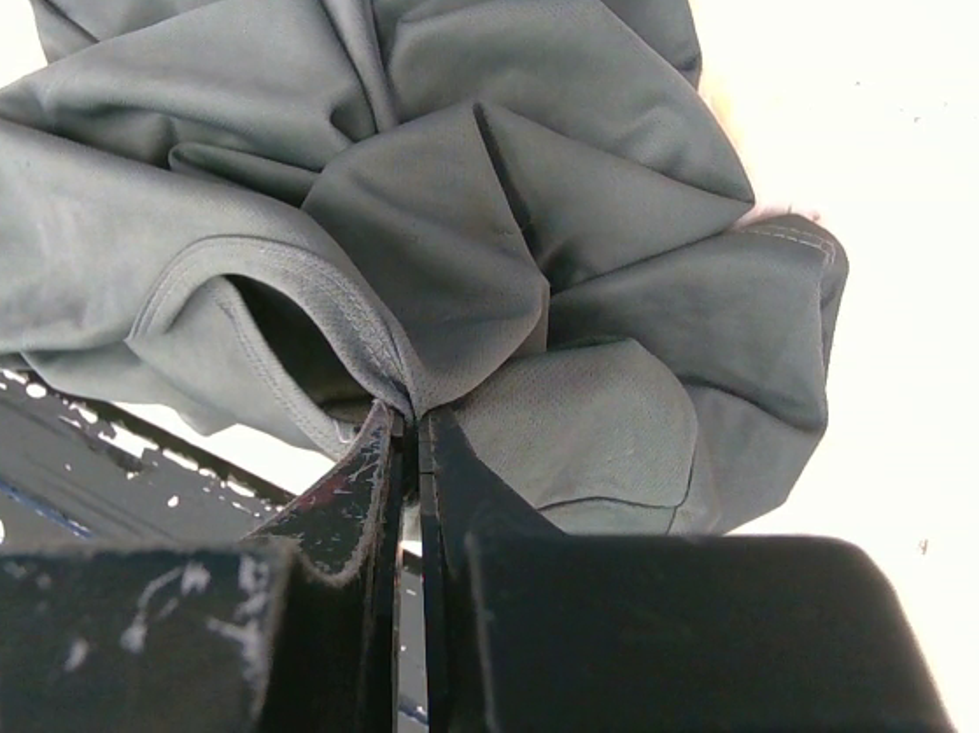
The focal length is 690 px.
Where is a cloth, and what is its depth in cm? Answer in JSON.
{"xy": [344, 151], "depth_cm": 19.7}
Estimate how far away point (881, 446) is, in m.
0.230
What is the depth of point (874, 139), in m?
0.220
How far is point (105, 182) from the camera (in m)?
0.202
